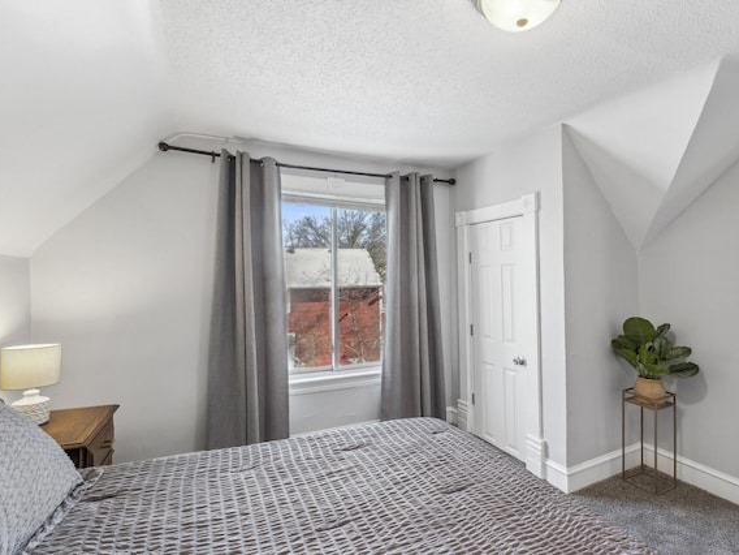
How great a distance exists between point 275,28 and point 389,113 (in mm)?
913

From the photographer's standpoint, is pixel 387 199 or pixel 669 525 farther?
pixel 387 199

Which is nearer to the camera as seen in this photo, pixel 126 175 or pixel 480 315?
pixel 126 175

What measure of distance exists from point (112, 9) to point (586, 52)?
1829mm

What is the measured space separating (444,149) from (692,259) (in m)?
1.84

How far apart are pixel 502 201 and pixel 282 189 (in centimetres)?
168

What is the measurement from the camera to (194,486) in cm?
142

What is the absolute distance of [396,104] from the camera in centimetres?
218

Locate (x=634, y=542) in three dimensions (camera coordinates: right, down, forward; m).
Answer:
(0.73, 0.73, 1.04)

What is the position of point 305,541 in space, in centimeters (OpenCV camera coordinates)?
(-18, 74, 110)

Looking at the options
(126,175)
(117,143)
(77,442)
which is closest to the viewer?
(77,442)

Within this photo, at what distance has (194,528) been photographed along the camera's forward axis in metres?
1.17

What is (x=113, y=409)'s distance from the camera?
2.24m

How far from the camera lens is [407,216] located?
3.26 m

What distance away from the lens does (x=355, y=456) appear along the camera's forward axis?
163 cm

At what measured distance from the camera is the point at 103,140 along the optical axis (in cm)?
201

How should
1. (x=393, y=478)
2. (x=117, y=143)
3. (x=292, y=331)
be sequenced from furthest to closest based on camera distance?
1. (x=292, y=331)
2. (x=117, y=143)
3. (x=393, y=478)

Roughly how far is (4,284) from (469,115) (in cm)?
269

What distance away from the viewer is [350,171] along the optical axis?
3178 mm

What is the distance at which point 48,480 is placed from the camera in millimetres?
1221

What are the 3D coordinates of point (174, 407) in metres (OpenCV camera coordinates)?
(-1.29, 0.87, 2.65)

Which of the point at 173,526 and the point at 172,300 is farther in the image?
the point at 172,300

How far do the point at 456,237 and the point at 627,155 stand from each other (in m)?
1.46
